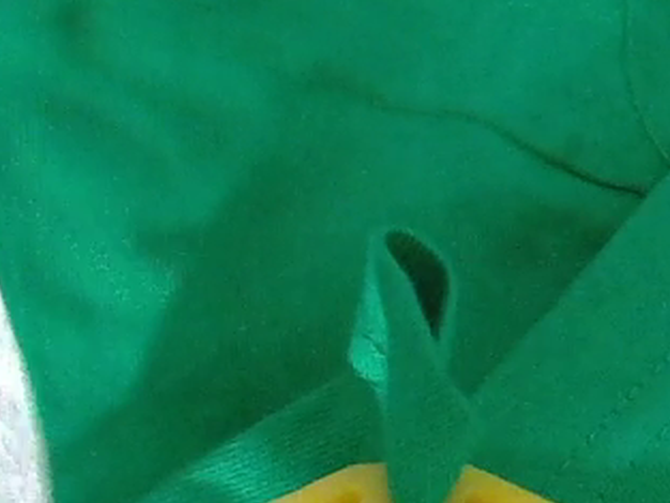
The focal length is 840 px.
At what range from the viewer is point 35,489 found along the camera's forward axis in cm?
19.1

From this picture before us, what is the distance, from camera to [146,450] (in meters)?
0.176

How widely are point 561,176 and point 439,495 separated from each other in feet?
0.335

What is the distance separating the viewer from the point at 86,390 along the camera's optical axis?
0.180 metres

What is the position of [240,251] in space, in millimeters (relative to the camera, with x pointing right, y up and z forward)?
(-19, 0, 175)

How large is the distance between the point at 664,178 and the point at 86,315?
12.1 centimetres

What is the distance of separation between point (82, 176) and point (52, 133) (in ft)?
0.034

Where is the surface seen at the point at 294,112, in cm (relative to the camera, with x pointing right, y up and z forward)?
(-0.8, 2.8, 17.1)

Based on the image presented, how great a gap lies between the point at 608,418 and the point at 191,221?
0.301 feet

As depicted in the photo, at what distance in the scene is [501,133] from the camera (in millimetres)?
168

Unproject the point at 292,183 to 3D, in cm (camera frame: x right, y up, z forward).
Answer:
(-0.9, 1.4, 17.3)

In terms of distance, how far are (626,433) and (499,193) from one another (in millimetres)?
53

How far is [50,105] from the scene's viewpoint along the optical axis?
172 mm

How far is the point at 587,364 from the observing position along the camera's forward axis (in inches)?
6.33

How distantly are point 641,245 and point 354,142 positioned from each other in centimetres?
6.1

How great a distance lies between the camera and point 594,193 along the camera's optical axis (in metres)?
0.169

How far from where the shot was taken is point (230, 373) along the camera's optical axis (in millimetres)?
173

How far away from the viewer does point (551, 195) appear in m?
0.169
